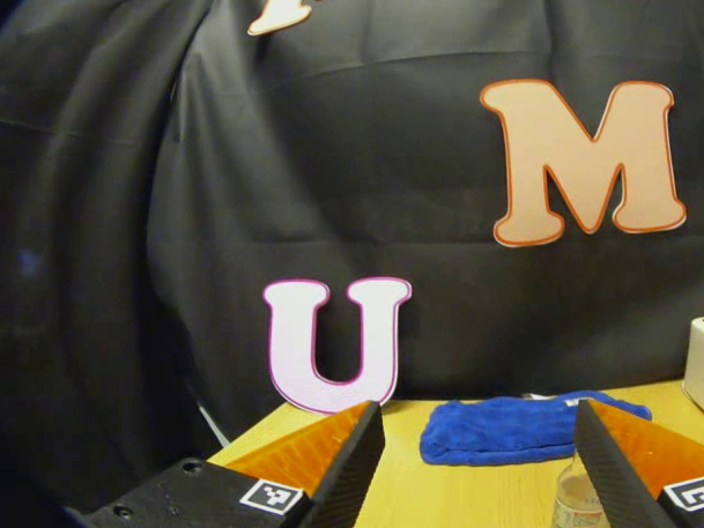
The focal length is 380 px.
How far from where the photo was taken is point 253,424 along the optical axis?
78.6cm

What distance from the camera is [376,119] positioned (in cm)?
60.4

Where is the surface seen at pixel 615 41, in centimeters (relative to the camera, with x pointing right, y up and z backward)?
(43.8, 47.6, -42.9)

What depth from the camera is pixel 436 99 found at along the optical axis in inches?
22.13

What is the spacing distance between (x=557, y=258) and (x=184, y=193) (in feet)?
2.461

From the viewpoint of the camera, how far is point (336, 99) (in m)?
0.631

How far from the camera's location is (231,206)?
73.1 centimetres

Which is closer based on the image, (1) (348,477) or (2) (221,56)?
(1) (348,477)

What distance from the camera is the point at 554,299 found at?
53.6 centimetres

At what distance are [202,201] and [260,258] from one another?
202 millimetres

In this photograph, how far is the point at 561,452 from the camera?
1.219 ft

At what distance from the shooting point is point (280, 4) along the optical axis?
71.9cm

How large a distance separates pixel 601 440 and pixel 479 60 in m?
0.663

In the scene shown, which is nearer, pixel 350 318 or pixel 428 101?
pixel 428 101

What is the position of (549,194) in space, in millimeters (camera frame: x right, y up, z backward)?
(305, 125, -508)

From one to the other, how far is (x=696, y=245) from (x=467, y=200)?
1.390ft

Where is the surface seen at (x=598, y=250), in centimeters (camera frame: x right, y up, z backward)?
(38.9, 2.2, -49.4)

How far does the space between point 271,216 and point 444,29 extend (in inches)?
20.45

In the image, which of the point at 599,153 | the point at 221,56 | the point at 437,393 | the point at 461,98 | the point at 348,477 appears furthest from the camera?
the point at 221,56

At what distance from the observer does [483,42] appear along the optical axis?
52.7 cm

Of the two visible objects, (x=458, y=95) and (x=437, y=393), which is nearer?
(x=458, y=95)

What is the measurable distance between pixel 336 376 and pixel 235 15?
3.296ft

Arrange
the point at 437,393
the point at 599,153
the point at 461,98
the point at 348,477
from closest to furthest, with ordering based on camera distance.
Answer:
the point at 348,477 → the point at 599,153 → the point at 461,98 → the point at 437,393
